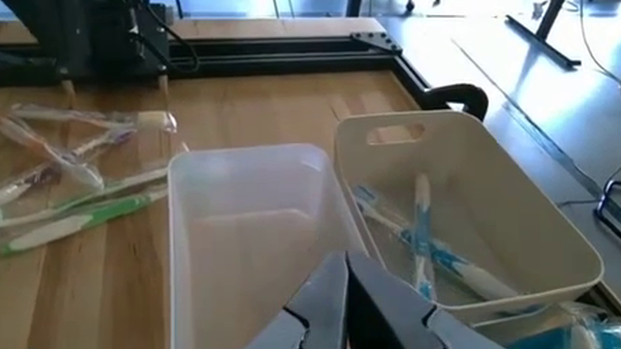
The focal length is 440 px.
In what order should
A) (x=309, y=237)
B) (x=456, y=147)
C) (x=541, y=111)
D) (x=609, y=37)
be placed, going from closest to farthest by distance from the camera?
(x=309, y=237), (x=456, y=147), (x=541, y=111), (x=609, y=37)

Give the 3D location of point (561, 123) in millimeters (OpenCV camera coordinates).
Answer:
(1269, -257, 2230)

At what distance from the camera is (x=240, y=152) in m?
0.360

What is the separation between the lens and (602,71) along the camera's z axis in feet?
8.989

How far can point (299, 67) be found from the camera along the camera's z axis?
0.595 metres

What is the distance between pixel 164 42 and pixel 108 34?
7.7cm

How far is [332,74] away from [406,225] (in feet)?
0.974

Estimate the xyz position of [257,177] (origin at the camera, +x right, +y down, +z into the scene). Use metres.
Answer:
(-0.045, 0.003, 0.377)

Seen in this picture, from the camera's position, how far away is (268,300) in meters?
0.329

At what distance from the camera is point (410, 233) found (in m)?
0.368

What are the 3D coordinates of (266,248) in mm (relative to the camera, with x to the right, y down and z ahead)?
(-36, 62, 367)

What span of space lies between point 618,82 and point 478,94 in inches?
106.84

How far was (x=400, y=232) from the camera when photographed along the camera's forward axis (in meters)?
0.372

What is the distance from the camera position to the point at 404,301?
0.248 ft

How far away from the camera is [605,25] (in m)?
3.338

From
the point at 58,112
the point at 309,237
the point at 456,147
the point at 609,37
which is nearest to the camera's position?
the point at 309,237

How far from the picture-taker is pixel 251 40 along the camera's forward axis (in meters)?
0.624

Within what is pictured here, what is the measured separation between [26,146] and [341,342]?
1.540ft

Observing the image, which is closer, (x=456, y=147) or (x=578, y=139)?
(x=456, y=147)

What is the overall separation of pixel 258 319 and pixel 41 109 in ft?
1.123

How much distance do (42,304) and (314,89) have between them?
388mm

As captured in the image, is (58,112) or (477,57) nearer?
(58,112)

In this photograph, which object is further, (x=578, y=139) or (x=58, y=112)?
(x=578, y=139)
